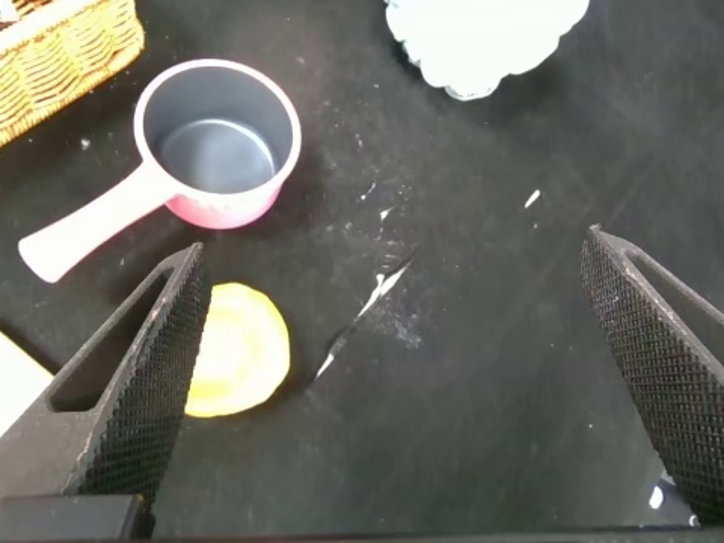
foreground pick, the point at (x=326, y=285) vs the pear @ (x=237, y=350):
the pear @ (x=237, y=350)
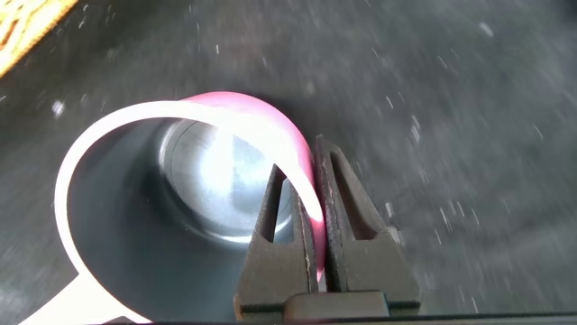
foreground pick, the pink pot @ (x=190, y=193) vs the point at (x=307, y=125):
the pink pot @ (x=190, y=193)
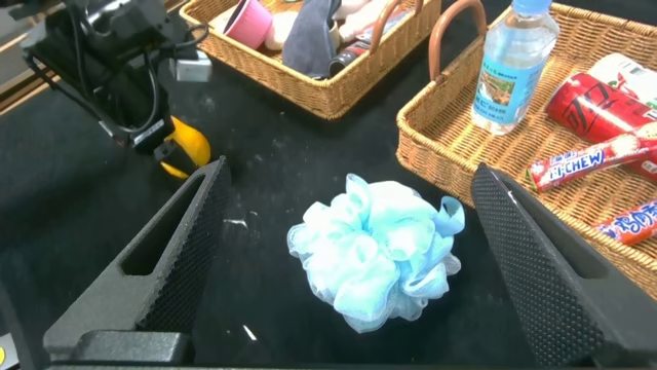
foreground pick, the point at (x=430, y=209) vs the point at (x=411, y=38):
the point at (x=430, y=209)
